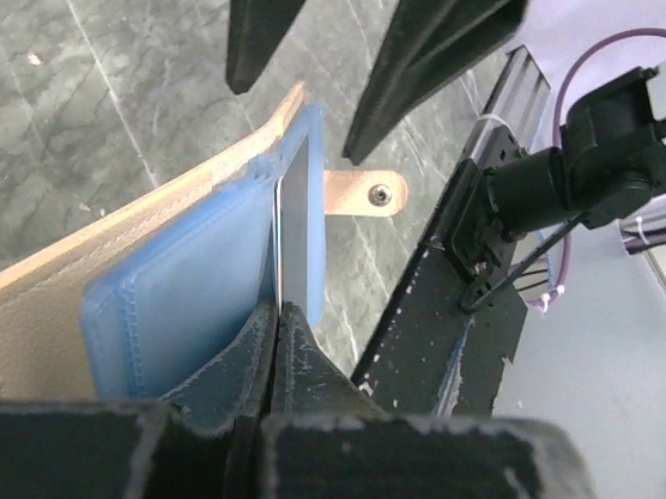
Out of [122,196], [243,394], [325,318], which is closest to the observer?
[243,394]

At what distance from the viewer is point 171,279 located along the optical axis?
100 mm

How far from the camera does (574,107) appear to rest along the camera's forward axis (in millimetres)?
394

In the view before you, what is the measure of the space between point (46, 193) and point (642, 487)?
2.000 feet

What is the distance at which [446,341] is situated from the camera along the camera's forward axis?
1.210 feet

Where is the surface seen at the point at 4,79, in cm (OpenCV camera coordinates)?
(-13.6, -7.0, 20.5)

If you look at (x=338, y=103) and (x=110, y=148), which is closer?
(x=110, y=148)

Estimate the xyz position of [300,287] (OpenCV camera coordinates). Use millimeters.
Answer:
(-10, 12, 155)

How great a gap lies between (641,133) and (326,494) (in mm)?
388

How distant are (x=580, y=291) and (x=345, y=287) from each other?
35.6 centimetres

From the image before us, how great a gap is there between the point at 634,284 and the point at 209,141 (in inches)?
25.04

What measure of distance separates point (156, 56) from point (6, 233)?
12.2 centimetres

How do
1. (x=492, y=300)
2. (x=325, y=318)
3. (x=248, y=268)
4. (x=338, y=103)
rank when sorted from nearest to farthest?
(x=248, y=268) → (x=325, y=318) → (x=338, y=103) → (x=492, y=300)

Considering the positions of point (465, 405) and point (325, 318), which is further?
point (465, 405)

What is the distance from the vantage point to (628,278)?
68.3cm

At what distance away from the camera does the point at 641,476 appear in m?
0.545

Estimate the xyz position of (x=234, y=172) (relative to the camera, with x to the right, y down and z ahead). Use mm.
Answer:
(-24, -18, 123)

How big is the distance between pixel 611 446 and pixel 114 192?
513 mm

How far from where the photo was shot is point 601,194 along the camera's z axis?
0.374 metres

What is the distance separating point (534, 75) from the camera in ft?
2.131

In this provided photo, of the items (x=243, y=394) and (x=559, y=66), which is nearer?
(x=243, y=394)

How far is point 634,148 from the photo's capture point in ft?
1.146

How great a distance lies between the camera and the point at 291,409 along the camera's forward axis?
75mm
